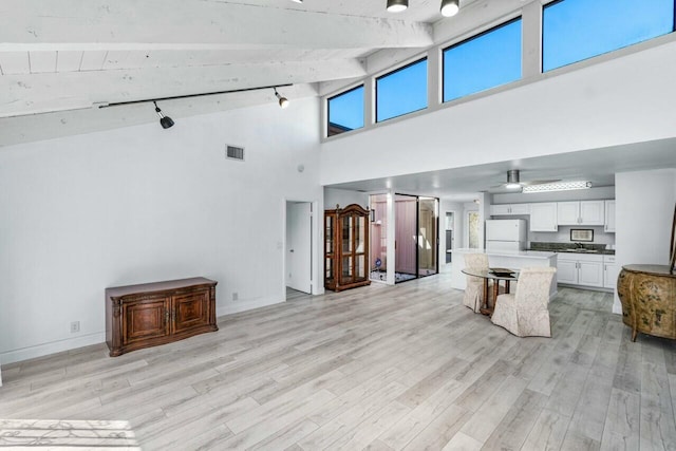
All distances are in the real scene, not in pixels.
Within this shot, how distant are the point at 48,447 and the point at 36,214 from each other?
8.54 feet

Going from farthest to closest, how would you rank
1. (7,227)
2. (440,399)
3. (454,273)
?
1. (454,273)
2. (7,227)
3. (440,399)

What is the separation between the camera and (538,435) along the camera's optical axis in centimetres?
219

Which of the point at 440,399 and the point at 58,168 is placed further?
the point at 58,168

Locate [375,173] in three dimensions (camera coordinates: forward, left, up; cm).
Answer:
(543, -67, 92)

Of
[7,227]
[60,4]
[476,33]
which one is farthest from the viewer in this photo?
[476,33]

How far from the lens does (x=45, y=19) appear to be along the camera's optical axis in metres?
1.56

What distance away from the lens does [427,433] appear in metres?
2.21

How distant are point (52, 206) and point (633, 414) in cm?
605

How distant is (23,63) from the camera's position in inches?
82.5

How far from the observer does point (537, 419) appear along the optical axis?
2.36 metres

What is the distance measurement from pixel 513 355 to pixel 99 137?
571 centimetres

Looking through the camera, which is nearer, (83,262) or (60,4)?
(60,4)

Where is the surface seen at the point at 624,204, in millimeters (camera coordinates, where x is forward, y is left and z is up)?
(4945, -4635, 341)

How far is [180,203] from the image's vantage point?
461 cm

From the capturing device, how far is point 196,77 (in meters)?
3.49

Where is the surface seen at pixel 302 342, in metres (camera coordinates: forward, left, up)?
(3.91, 0.45, -1.50)

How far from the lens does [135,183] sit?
165 inches

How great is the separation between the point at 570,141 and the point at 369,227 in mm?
4487

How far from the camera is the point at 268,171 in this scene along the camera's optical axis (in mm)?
5699

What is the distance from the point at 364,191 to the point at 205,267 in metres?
4.33

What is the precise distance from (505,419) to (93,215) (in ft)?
16.1
